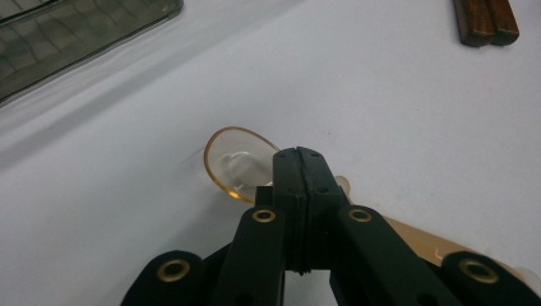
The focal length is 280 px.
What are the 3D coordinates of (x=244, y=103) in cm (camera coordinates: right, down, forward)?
(-1.3, -2.5, 13.8)

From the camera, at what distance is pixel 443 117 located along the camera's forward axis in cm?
14.7

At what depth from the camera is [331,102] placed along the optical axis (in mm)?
144

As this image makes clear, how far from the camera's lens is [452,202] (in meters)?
0.127

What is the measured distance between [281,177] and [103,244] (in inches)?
2.96

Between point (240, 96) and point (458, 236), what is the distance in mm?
119

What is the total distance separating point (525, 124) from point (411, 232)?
107mm

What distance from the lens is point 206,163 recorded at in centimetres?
12.0

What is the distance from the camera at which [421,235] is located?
0.105 m

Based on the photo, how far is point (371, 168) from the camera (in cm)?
13.0

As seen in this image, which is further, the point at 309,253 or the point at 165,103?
the point at 165,103

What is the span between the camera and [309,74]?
0.492ft

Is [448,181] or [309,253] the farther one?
[448,181]

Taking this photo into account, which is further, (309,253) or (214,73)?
(214,73)

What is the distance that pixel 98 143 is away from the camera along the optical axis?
0.400 ft

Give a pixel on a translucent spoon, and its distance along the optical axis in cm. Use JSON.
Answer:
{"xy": [236, 166], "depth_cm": 10.8}

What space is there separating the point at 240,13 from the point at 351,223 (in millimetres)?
145

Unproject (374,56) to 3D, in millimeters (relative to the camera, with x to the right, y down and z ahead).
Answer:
(60, -56, 160)
